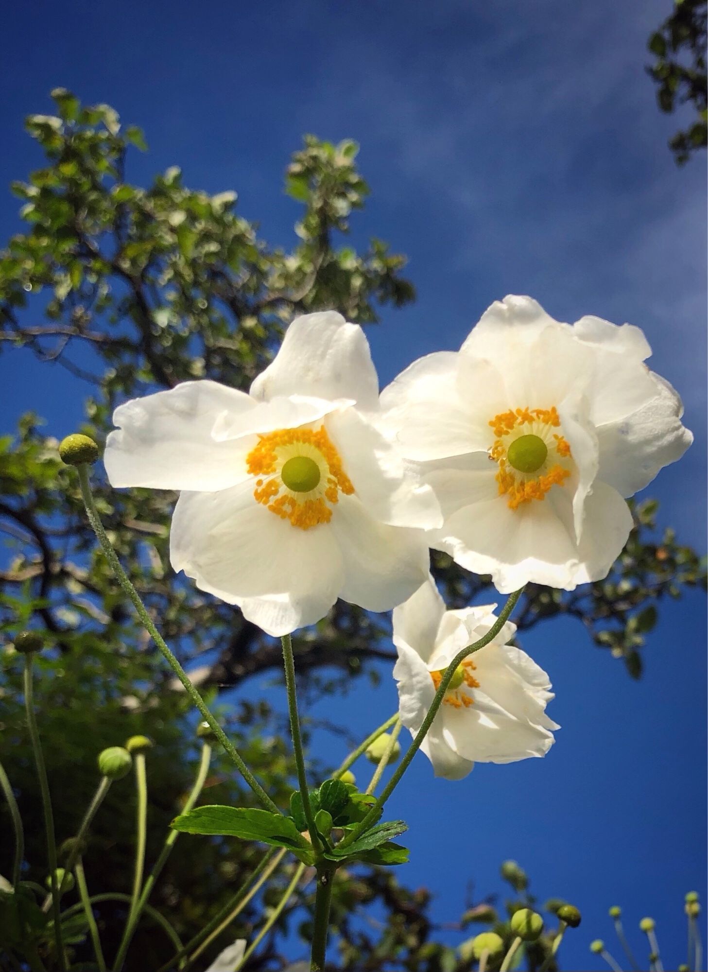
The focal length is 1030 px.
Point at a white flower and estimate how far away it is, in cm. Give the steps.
Location: (285, 481)
Opposite edges: (157, 393), (419, 583)
Span in the image = √((419 − 157)² + (583 − 393)²) = 324 px
Real span ≈ 7.1 cm
Depth = focal length × real span ÷ span in the image = 1030 × 7.1 ÷ 324 = 22.6 cm
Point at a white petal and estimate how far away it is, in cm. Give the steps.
Location: (256, 558)
Opposite edges: (174, 513), (334, 600)
Span in the image = √((334 − 174)² + (600 − 513)²) = 182 px
Real span ≈ 4.0 cm
Depth = focal length × real span ÷ span in the image = 1030 × 4.0 ÷ 182 = 22.6 cm
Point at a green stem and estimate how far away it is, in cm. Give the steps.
Location: (162, 643)
Opposite edges: (77, 468), (275, 812)
Span in the image = √((275 − 77)² + (812 − 468)²) = 397 px
Real span ≈ 8.2 cm
Depth = focal length × real span ÷ span in the image = 1030 × 8.2 ÷ 397 = 21.3 cm
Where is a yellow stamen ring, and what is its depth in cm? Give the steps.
Location: (298, 475)
Opposite edges: (265, 434), (331, 518)
Span in the image = √((331 − 265)² + (518 − 434)²) = 107 px
Real span ≈ 2.4 cm
Depth = focal length × real span ÷ span in the image = 1030 × 2.4 ÷ 107 = 23.1 cm
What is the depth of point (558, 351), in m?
0.23
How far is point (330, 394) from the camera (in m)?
0.22
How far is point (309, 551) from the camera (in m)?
0.23
